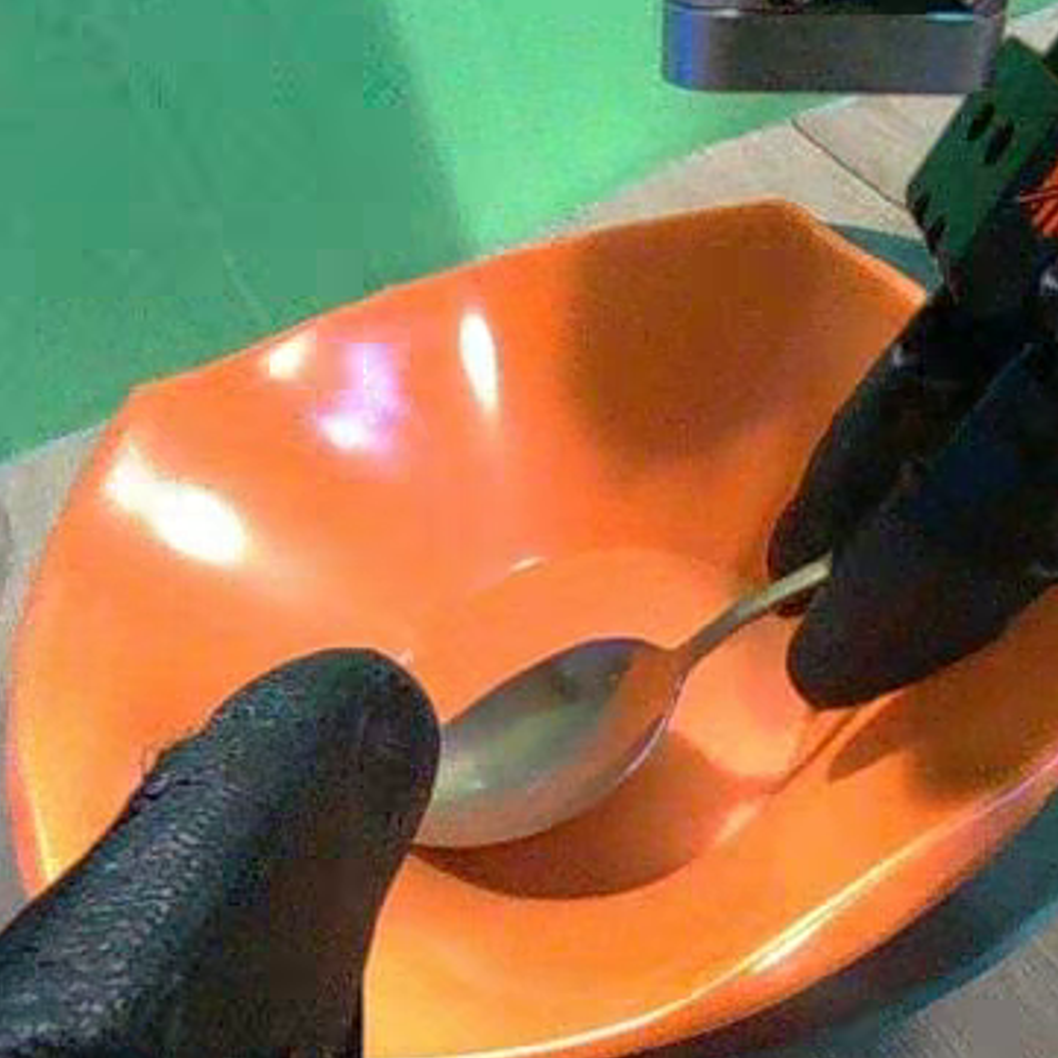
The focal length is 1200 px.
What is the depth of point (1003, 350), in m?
0.177
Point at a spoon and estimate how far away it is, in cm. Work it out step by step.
Pixel: (558, 734)
Opposite edges: (593, 639), (649, 752)
Apparent size = √((649 - 593)² + (752 - 639)²) = 126 px
Actual size ≈ 2.5 cm
Distance = focal length × actual size / apparent size = 1200 × 2.5 / 126 = 23.8 cm
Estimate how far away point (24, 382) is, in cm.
37.1
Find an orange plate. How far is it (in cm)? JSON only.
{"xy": [520, 455], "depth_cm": 27.3}
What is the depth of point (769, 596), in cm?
22.8
